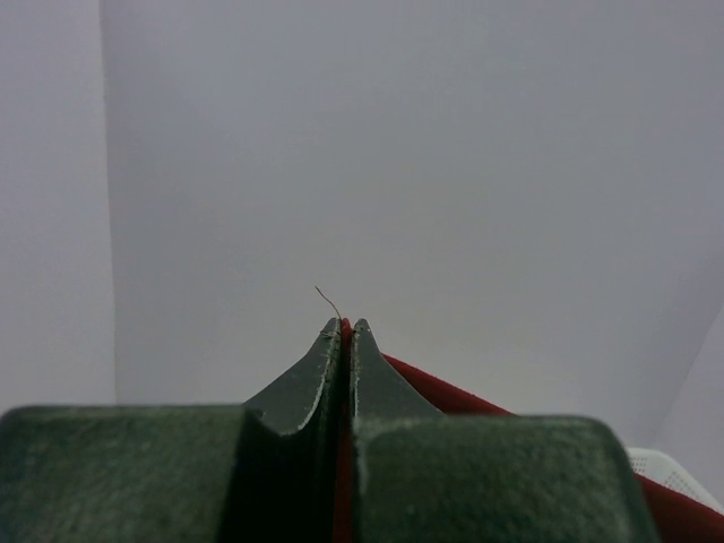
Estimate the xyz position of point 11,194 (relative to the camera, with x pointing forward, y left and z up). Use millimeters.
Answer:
(452, 371, 84)

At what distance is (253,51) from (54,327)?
45.7cm

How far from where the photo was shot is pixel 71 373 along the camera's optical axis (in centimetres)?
62.4

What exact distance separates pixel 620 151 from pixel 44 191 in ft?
2.824

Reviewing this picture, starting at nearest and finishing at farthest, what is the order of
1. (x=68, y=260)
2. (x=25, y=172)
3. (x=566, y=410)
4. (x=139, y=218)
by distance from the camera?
(x=25, y=172)
(x=68, y=260)
(x=139, y=218)
(x=566, y=410)

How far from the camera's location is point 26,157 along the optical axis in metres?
0.467

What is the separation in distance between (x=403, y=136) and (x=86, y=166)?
1.492 ft

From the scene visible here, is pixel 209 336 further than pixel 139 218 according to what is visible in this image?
Yes

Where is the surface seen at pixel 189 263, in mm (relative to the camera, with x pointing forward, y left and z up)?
(723, 296, 20)

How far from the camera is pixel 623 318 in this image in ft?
2.943

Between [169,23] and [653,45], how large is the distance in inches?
29.08

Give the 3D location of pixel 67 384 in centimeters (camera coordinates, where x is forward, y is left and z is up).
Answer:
(61.3, 42.5, -15.3)

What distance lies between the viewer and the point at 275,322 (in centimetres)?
78.8

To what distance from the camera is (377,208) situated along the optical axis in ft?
2.404

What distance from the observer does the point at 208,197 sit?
686 mm

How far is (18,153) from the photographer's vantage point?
0.454 m

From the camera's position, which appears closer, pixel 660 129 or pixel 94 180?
pixel 94 180

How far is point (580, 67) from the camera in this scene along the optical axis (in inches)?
27.43

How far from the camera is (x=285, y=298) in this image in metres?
0.773

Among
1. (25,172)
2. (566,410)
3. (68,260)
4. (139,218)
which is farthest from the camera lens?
(566,410)

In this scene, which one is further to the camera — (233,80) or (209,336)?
(209,336)

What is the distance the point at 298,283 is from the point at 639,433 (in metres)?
0.895

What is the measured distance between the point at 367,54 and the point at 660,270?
698 millimetres
